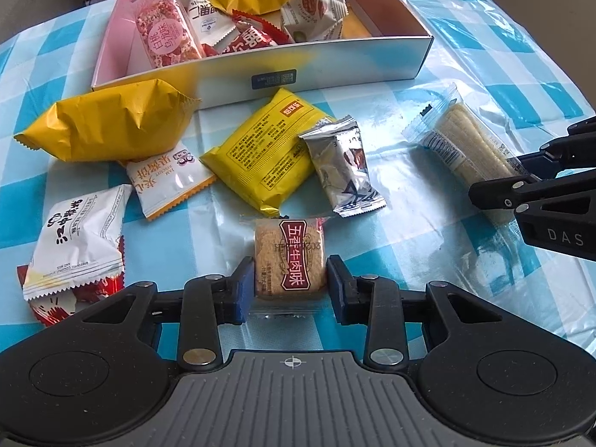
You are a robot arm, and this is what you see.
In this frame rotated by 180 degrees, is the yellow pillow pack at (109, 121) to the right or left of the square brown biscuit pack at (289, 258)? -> right
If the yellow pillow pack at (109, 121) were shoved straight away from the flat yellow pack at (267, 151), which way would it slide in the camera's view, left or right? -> left
